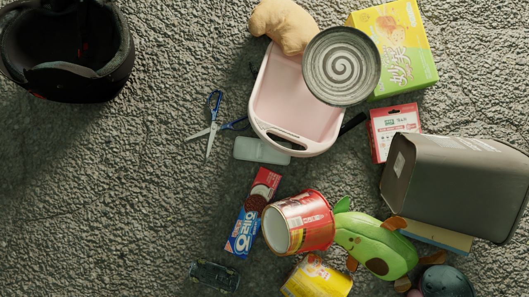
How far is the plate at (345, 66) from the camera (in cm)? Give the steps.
Edges: (341, 26), (341, 107)
True size ~ 18.1 cm
Size in the image = 107 - 26 = 81 px
Focal length ~ 380 px
Depth = focal length * true size / size in the image = 380 * 18.1 / 81 = 84.9 cm
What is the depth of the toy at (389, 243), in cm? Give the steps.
Edges: (332, 210), (445, 259)
True size ~ 26.2 cm
Size in the image = sqrt((445 - 332)**2 + (259 - 210)**2) = 123 px
Depth = focal length * true size / size in the image = 380 * 26.2 / 123 = 80.9 cm
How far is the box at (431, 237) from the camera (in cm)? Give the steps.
Edges: (397, 230), (469, 253)
True size ~ 16.9 cm
Size in the image = sqrt((469 - 397)**2 + (253 - 230)**2) = 76 px
Depth = focal length * true size / size in the image = 380 * 16.9 / 76 = 84.5 cm
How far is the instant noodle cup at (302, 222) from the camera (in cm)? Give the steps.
Edges: (261, 222), (335, 222)
True size ~ 15.7 cm
Size in the image = 335 - 261 = 74 px
Depth = focal length * true size / size in the image = 380 * 15.7 / 74 = 80.6 cm
